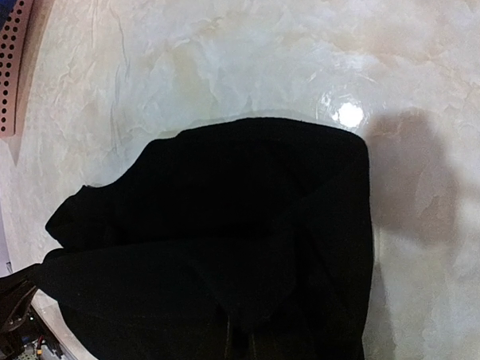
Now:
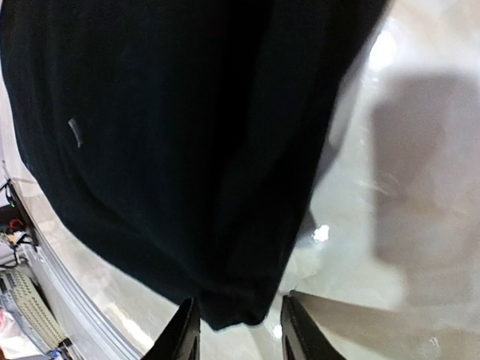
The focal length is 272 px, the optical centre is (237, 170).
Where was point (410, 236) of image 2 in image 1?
out of view
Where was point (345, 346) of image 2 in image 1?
out of view
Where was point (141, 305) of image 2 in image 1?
out of view
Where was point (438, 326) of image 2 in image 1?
out of view
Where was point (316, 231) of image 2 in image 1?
out of view
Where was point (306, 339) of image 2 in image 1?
on the gripper
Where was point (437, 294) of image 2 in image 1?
out of view
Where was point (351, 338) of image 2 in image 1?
out of view
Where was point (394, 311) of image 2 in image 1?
out of view
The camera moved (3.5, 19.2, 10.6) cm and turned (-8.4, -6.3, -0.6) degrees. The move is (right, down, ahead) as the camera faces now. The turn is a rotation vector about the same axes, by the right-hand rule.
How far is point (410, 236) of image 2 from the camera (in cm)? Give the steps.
Same point in image 1: out of view, so can't triangulate
Estimated depth ≈ 6.6 cm
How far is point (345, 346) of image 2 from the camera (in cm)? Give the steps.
Same point in image 1: out of view, so can't triangulate
Estimated depth ≈ 8.6 cm
